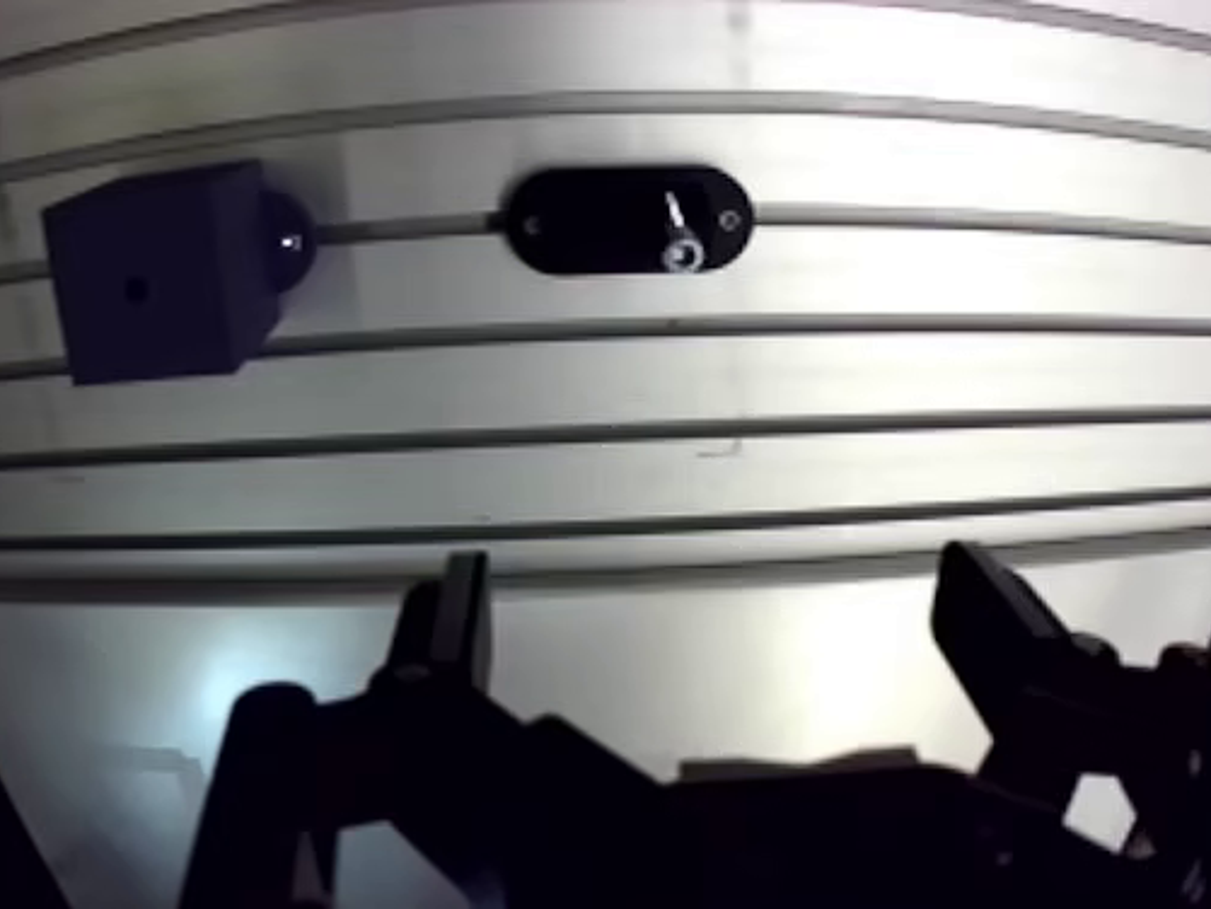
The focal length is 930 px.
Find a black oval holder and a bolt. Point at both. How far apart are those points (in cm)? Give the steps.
Black oval holder: at (624, 221), depth ≈ 37.3 cm
Bolt: at (678, 238), depth ≈ 34.3 cm
Difference in the image plane ≈ 2.3 cm
Depth difference = 37.3 - 34.3 = 3.0 cm
Distance = √(difference in the image plane² + depth difference²) = √(2.3² + 3.0²) = 3.8 cm
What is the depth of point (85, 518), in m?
0.45
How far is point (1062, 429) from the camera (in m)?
0.43
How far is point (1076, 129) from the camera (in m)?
0.37
